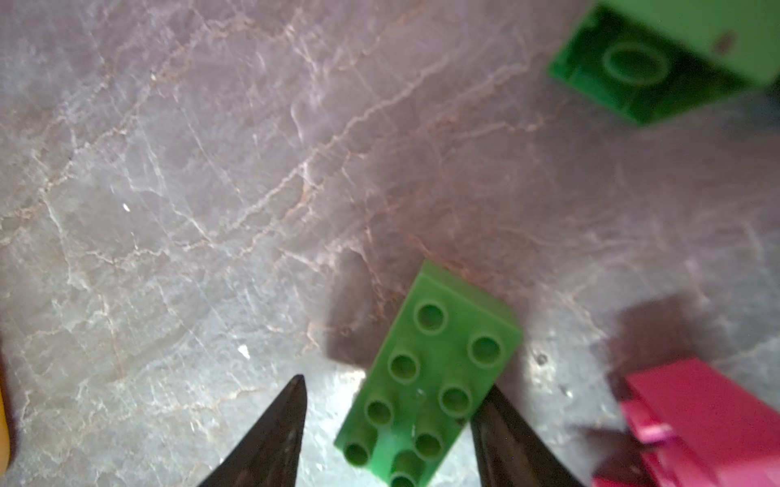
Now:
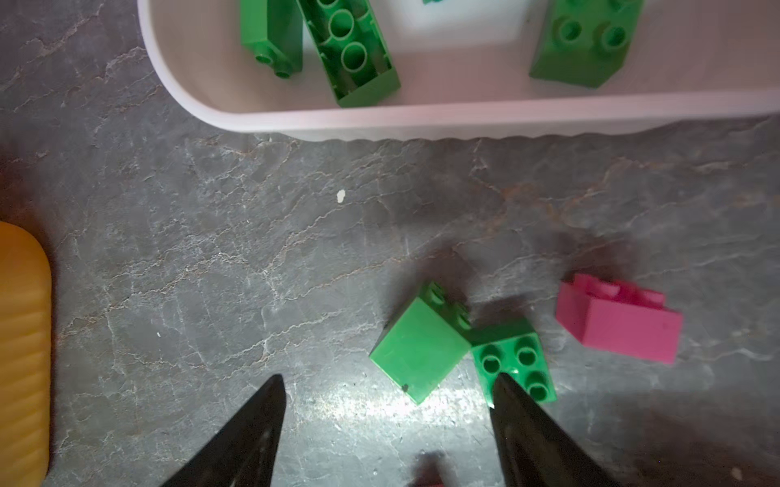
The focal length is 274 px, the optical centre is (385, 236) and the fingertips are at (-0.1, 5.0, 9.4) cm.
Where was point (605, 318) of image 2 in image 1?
out of view
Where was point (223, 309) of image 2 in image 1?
[224, 129]
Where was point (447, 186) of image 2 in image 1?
out of view
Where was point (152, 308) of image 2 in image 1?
[109, 166]
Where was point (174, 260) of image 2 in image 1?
[129, 67]
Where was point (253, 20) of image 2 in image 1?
out of view
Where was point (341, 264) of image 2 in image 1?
out of view
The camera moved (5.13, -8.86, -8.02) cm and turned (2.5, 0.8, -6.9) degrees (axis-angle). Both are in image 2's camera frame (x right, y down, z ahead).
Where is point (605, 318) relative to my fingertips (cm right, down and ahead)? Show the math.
Match in image 1: out of view, so can't triangulate
Estimated depth ≈ 11.0 cm
Right of the camera ≈ 8.9 cm
Down from the camera ≈ 3.1 cm
Offset = (right, down, depth) - fingertips = (8.9, 3.1, 11.0) - (-0.1, 5.0, 9.4) = (9.0, -1.9, 1.6) cm
Between the fingers? no
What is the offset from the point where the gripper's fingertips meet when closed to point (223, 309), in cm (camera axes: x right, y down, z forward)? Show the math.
Match in image 1: (224, 129)
Lens distortion: small
Corrected for the turn = (224, 129) rotated by (-2.5, -0.8, 6.9) degrees = (235, 123)
Shift in y = 123 - 309 = -186 px
Pixels from centre = 123 - 236 = -113 px
Depth = (focal length * move down - pixels from centre * move ahead) / shift = (274 * (-8.86) - (-113) * (-8.02)) / (-186) = (-2427.64 - 906.26) / (-186) = -3333.9 / (-186) = 17.9 cm
Right of the camera ≈ -10.5 cm
Down from the camera ≈ 4.5 cm
Offset = (right, down, depth) - fingertips = (-10.5, 4.5, 17.9) - (-0.1, 5.0, 9.4) = (-10.4, -0.5, 8.5) cm
Between the fingers? no
